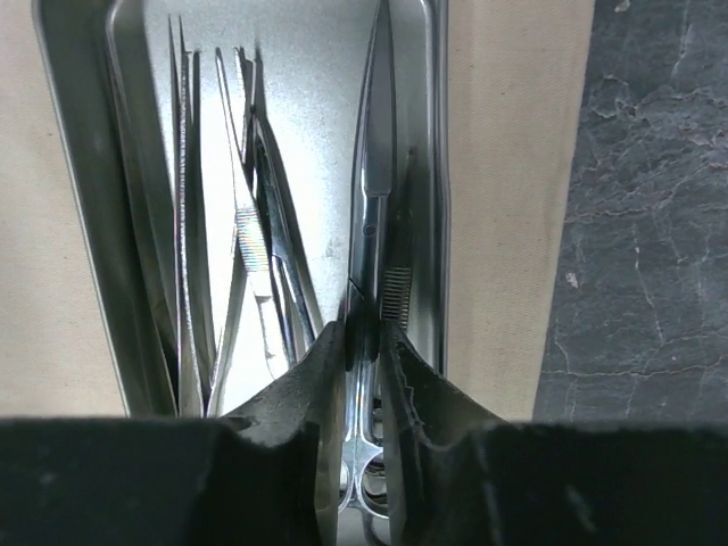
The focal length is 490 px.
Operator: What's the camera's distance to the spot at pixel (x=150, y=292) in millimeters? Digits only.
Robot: 153
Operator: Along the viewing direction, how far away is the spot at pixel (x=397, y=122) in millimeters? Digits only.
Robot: 134
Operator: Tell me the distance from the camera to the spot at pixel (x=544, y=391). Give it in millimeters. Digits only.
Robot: 163
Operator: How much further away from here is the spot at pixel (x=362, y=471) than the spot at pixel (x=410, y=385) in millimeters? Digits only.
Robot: 72
